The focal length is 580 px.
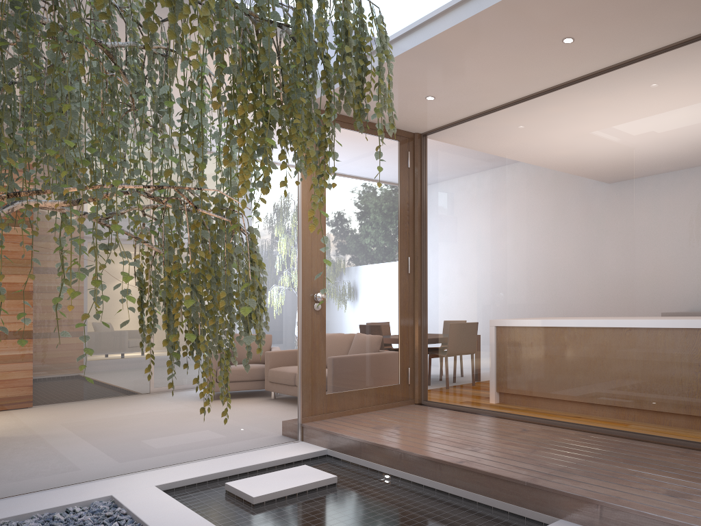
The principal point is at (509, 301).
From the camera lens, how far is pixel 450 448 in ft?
11.6

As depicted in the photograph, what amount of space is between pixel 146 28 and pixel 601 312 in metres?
3.14

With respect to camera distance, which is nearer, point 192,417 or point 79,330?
point 79,330

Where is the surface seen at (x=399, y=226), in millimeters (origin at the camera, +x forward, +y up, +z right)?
(5122, 672, -1019)

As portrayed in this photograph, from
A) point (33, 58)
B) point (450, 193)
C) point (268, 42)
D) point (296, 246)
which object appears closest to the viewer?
point (268, 42)

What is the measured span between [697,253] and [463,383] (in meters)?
2.30

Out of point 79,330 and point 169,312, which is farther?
point 79,330

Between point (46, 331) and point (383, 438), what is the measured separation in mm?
2049

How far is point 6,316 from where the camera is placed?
10.5 ft

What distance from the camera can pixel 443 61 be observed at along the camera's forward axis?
12.3 ft

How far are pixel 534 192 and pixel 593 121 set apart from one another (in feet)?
2.21

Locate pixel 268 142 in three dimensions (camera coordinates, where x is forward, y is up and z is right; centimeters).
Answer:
(143, 39, -61)

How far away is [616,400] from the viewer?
12.5 ft

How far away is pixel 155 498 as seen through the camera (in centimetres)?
314

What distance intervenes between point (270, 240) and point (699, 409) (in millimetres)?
3245

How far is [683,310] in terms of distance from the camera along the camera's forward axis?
3498mm

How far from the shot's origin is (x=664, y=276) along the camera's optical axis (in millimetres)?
3588

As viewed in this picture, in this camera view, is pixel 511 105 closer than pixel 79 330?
No

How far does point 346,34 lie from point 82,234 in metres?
2.93

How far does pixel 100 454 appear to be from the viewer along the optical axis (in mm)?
3503

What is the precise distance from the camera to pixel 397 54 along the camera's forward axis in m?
3.63

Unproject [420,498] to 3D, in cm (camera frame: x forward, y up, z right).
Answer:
(319, -109, -49)

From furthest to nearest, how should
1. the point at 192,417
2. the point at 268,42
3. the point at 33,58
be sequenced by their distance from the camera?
the point at 192,417
the point at 33,58
the point at 268,42
